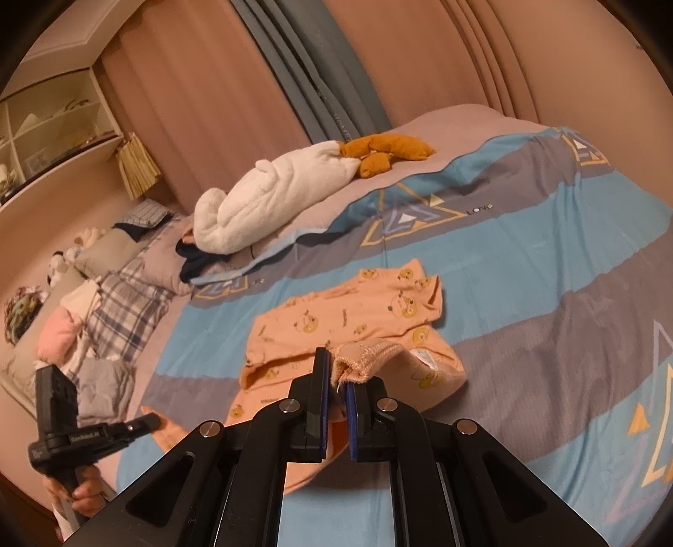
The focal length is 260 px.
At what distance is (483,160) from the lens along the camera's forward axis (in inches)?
18.72

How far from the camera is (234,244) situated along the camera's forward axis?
0.715 meters

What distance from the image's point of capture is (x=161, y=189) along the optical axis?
1415 mm

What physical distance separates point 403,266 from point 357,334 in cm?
13.4

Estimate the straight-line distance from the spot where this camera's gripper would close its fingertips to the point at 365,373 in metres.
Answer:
0.042

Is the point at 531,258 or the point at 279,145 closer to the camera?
the point at 531,258

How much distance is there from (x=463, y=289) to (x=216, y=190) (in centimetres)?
79.8

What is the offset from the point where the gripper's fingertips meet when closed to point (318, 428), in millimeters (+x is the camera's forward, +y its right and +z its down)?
(-58, -6, 6)

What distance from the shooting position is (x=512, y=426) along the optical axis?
0.181 meters

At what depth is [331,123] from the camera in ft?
3.729

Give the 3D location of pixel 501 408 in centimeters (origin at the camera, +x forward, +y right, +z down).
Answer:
(20.1, 16.6, 12.0)

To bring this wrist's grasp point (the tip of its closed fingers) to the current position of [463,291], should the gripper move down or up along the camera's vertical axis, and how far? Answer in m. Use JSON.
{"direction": "up", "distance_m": 0.032}

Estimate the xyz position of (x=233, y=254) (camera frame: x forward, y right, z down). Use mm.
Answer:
(807, -339, -113)

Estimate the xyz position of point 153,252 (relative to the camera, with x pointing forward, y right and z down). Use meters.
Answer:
(0.927, -0.797, -0.160)

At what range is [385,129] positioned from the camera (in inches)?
45.79

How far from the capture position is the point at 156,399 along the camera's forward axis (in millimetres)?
483

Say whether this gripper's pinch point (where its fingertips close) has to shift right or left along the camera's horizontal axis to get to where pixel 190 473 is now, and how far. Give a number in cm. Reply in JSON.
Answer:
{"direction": "left", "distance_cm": 3.8}

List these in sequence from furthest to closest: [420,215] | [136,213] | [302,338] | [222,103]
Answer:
[136,213] → [222,103] → [420,215] → [302,338]

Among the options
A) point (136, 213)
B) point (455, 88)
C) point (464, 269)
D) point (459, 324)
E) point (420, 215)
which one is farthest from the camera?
point (136, 213)

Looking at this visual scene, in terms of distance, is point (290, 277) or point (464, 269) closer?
point (464, 269)

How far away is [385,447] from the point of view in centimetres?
6.5

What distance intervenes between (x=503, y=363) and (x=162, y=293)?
1.181 metres

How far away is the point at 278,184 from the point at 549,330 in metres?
0.685

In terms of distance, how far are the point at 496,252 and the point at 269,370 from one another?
416mm

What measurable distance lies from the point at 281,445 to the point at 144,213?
5.559ft

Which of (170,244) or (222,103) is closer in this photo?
(170,244)

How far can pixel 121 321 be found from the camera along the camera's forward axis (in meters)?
0.732
